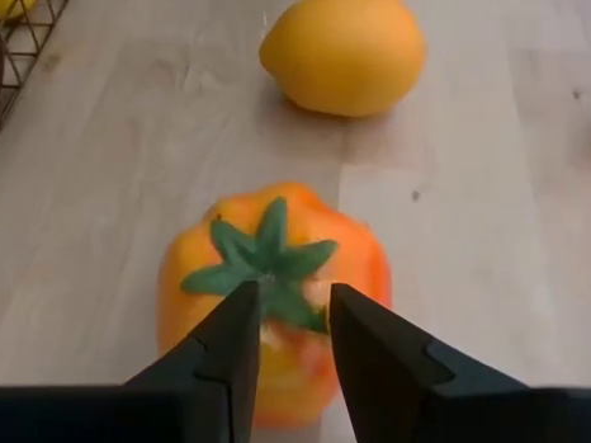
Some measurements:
<question>Distance of the green calyx seen at (263,259) from the lens?</question>
<answer>12.0 centimeters.</answer>
<question>What up/down adjustment of the end effector, in its own frame, centers it on the green calyx seen at (263,259)?</question>
<answer>Up: 0.6 centimeters.</answer>
